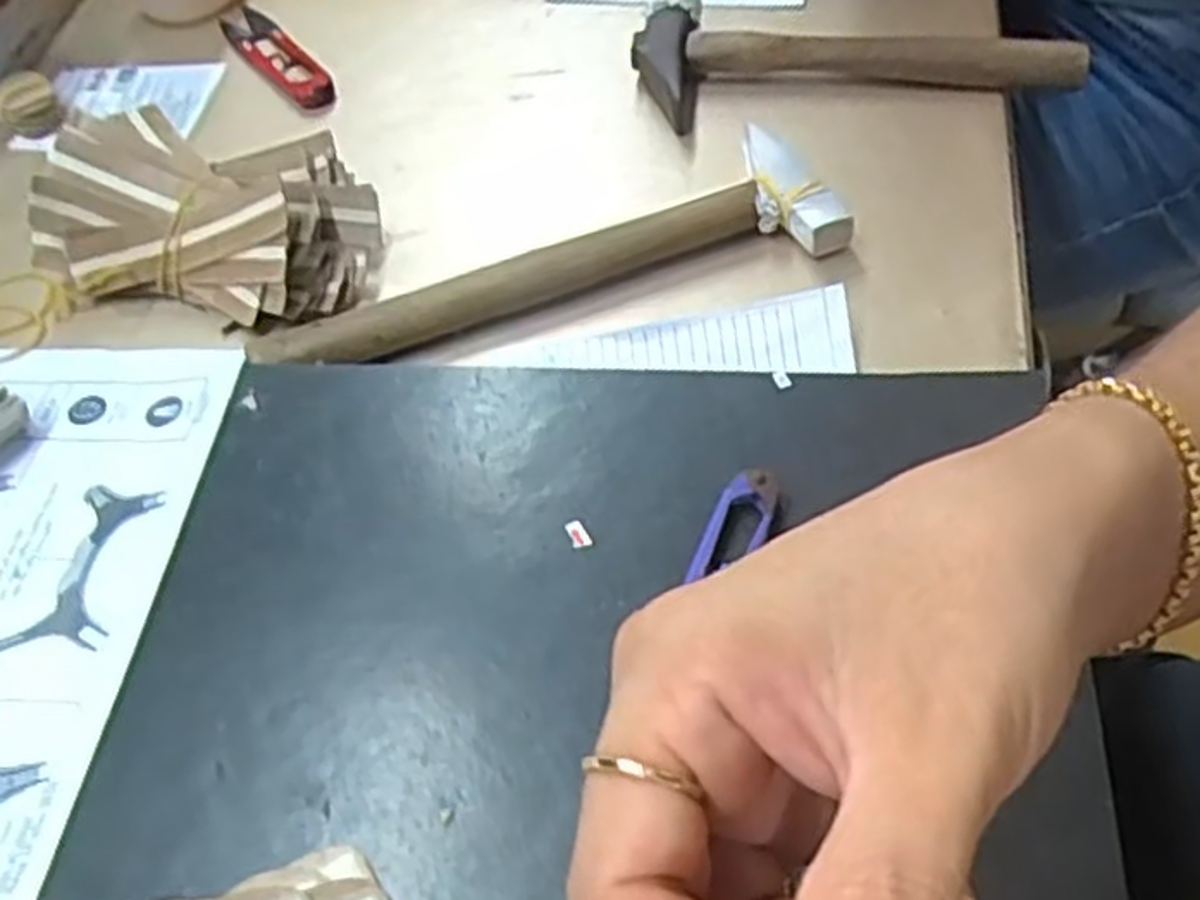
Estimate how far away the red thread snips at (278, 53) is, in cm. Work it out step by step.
Endpoints: (228, 12), (330, 108)
Actual size ≈ 7.5 cm
Size in the image = sqrt((330 - 228)^2 + (108 - 12)^2) = 140 px
Focal length ≈ 1110 px
Depth = focal length * actual size / size in the image = 1110 * 7.5 / 140 = 59.5 cm
